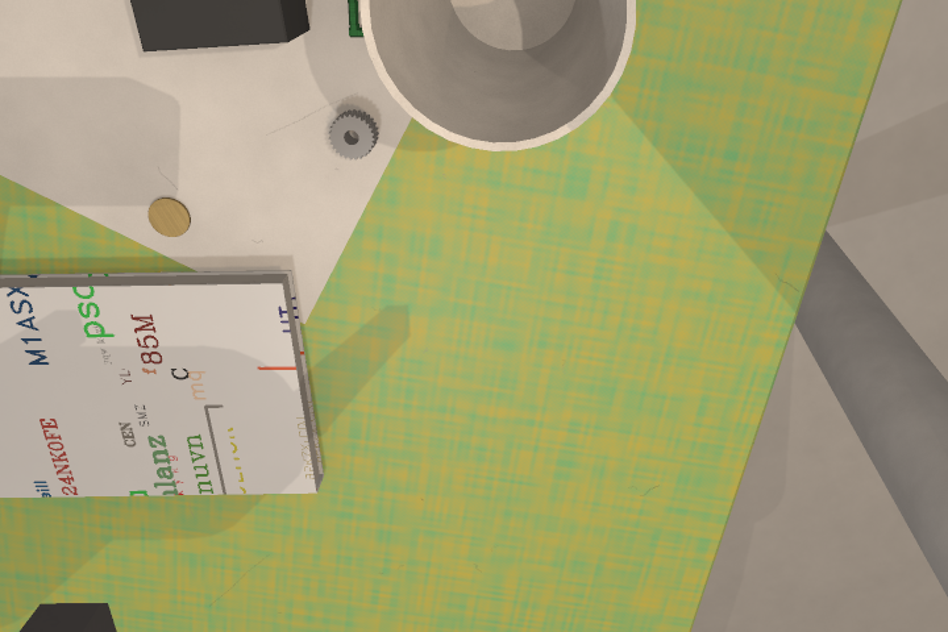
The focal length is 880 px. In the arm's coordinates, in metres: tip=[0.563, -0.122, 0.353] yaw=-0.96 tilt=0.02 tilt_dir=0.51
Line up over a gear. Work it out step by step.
Gear: at (346, 140)
Spot straight below the gripper: (555, 82)
Gap right in the picture: about -0.096 m
Gap up in the picture: about -0.024 m
Picture right, in the arm's axes = (cos(yaw), sin(yaw)) = (cos(-0.96), sin(-0.96)) = (0.574, -0.819)
Picture up, in the arm's axes = (-sin(yaw), cos(yaw)) = (0.819, 0.574)
Move = gap right * picture right + gap up * picture up = -0.096 * (0.574, -0.819) + (-0.024) * (0.819, 0.574) = (-0.075, 0.065) m
Target = tip + move = (0.563, -0.122) + (-0.075, 0.065) = (0.488, -0.057) m
Distance to move = sqrt((-0.075)^2 + 0.065^2) = 0.099 m
Already lined up (within 0.02 m)? 0.099 >= 0.02, so no
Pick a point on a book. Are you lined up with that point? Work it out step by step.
Book: at (154, 386)
Spot straight below the gripper: (555, 82)
Gap right in the picture: about -0.206 m
Gap up in the picture: about -0.149 m
Picture right, in the arm's axes = (cos(yaw), sin(yaw)) = (cos(-0.96), sin(-0.96)) = (0.574, -0.819)
Picture up, in the arm's axes = (-sin(yaw), cos(yaw)) = (0.819, 0.574)
Move = gap right * picture right + gap up * picture up = -0.206 * (0.574, -0.819) + (-0.149) * (0.819, 0.574) = (-0.240, 0.083) m
Target = tip + move = (0.563, -0.122) + (-0.240, 0.083) = (0.323, -0.039) m
Distance to move = sqrt((-0.240)^2 + 0.083^2) = 0.254 m
Lined up (within 0.02 m)? 0.254 >= 0.02, so no
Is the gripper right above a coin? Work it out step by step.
Coin: at (169, 217)
Spot straight below the gripper: (555, 82)
Gap right in the picture: about -0.188 m
Gap up in the picture: about -0.064 m
Picture right, in the arm's axes = (cos(yaw), sin(yaw)) = (cos(-0.96), sin(-0.96)) = (0.574, -0.819)
Picture up, in the arm's axes = (-sin(yaw), cos(yaw)) = (0.819, 0.574)
Move = gap right * picture right + gap up * picture up = -0.188 * (0.574, -0.819) + (-0.064) * (0.819, 0.574) = (-0.160, 0.117) m
Target = tip + move = (0.563, -0.122) + (-0.160, 0.117) = (0.403, -0.005) m
Distance to move = sqrt((-0.160)^2 + 0.117^2) = 0.198 m
Lined up (within 0.02 m)? 0.198 >= 0.02, so no
